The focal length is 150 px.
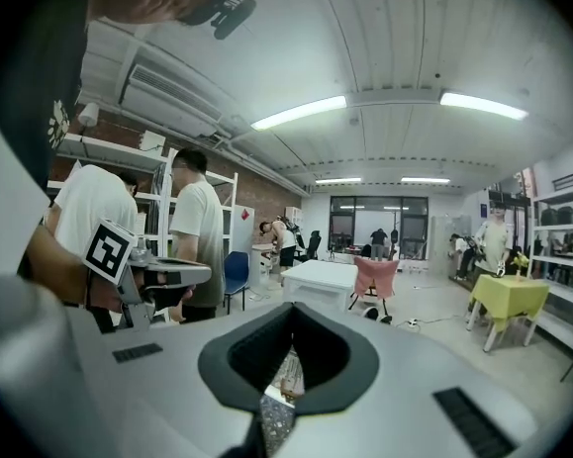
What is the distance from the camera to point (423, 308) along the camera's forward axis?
5.582 ft

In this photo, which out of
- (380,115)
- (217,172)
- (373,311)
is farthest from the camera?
(217,172)

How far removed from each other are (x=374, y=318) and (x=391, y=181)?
4222mm

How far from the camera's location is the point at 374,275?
1744 mm

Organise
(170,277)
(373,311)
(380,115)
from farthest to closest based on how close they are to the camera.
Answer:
(380,115), (373,311), (170,277)

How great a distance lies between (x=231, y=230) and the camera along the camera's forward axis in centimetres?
218.9

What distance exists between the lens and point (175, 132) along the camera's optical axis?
1.719 meters

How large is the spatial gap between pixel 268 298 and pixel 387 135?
11.204 ft

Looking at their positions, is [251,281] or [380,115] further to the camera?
[251,281]

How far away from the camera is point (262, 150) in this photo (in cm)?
306.2

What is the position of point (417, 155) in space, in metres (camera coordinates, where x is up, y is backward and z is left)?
(1.509, -2.231, -2.637)

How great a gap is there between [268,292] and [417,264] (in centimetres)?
450.9

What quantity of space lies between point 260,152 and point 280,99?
1.612 metres

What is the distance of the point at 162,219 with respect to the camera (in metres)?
1.360

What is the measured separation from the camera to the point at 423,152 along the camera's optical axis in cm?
206.9

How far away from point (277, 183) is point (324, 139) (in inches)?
81.45

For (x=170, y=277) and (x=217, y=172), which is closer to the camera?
(x=170, y=277)

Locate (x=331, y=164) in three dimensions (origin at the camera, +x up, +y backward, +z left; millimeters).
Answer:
(1575, -3374, -1074)

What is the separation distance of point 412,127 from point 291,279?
2.739 m

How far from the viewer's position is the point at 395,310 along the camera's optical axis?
1.816m

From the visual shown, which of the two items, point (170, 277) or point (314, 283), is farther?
point (314, 283)

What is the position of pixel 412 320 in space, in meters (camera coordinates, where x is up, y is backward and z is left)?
(-1.244, -1.442, -1.691)

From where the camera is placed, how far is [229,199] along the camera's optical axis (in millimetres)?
2267
